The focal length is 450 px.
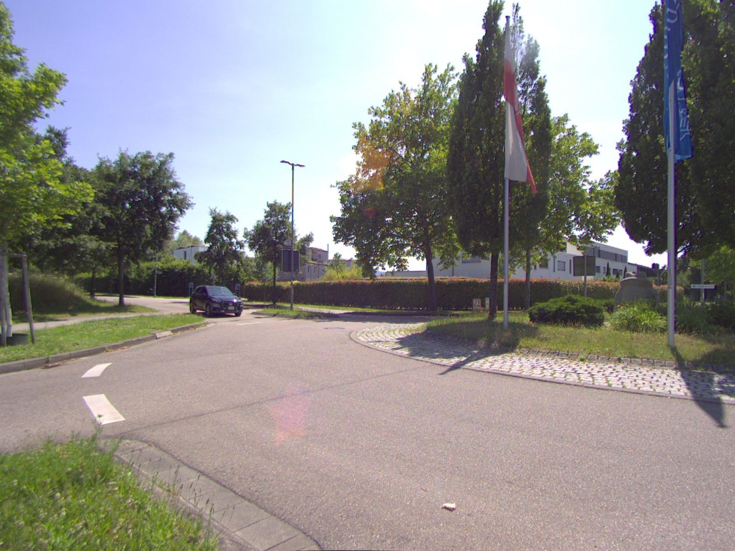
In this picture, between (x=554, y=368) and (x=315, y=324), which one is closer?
(x=554, y=368)

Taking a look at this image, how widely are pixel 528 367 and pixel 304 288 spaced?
3978 cm

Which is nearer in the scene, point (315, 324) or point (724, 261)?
point (315, 324)

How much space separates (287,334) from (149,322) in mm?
5044

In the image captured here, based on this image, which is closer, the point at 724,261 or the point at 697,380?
the point at 697,380

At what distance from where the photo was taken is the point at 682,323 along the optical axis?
1104cm

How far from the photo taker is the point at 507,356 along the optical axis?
8433mm

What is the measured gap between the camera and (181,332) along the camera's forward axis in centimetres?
1305

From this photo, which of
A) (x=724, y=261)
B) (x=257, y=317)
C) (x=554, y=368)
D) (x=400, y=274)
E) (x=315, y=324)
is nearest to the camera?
(x=554, y=368)

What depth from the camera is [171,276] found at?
5862 centimetres

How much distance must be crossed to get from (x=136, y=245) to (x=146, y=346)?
766 inches

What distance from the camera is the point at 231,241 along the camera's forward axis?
4082 centimetres

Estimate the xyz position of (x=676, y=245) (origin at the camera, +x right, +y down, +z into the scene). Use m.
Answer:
(10.51, -0.97, 15.91)

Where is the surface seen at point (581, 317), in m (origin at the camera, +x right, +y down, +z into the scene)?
(5.65, 1.06, 12.27)

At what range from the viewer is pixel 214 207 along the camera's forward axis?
132ft

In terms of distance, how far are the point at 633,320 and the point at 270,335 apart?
9.03 meters

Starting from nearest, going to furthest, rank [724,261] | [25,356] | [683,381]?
[683,381] → [25,356] → [724,261]

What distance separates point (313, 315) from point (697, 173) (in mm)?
15612

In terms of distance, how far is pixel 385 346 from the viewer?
9.69 m

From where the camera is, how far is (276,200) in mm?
35278

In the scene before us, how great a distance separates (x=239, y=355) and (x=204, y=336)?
138 inches

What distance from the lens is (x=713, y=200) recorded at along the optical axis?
32.5 ft

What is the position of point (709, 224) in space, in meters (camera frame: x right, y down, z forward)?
(7.24, -1.04, 9.97)
